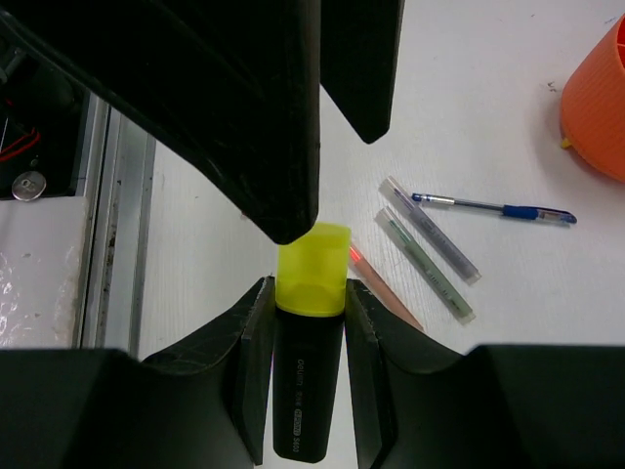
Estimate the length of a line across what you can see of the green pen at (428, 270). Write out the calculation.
Physical size ~ 11.8 cm
Endpoints: (380, 212), (469, 320)
Apparent size = sqrt((469 - 380)**2 + (320 - 212)**2) = 140 px
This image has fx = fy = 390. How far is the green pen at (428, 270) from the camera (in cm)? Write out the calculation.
Distance from the camera = focal length * physical size / apparent size = 390 * 11.8 / 140 = 32.9 cm
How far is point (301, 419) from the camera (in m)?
0.155
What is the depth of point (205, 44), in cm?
7.2
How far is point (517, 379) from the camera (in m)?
0.032
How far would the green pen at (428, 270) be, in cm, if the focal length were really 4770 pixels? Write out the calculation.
Distance from the camera = focal length * physical size / apparent size = 4770 * 11.8 / 140 = 402.0 cm
